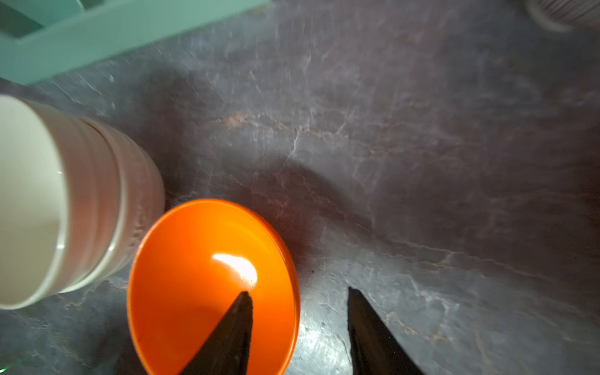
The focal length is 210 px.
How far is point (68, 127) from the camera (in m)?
0.12
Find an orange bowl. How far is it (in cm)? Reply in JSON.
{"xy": [194, 276], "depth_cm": 15.2}
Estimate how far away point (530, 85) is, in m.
0.15
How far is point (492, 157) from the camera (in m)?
0.15
